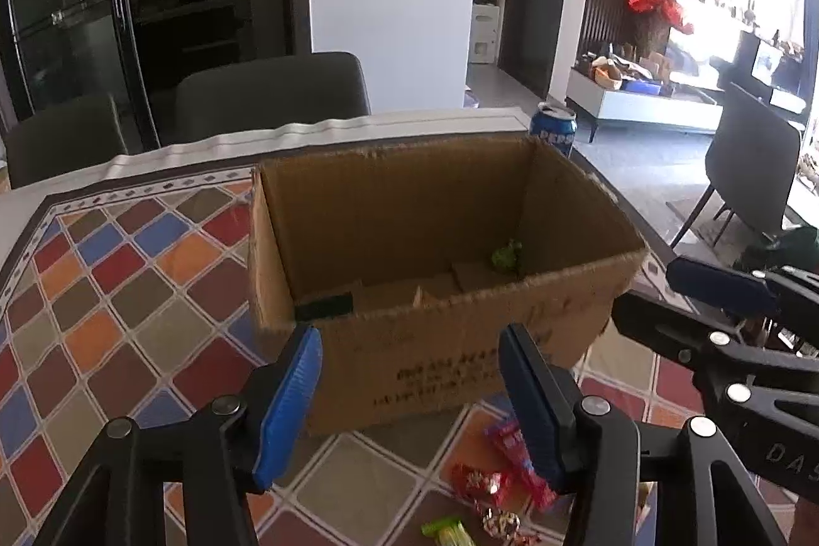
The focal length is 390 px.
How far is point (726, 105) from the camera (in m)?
0.95
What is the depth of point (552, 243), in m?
0.32
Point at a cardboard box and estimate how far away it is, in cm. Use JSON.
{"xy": [388, 234], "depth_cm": 32.9}
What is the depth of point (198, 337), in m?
0.32
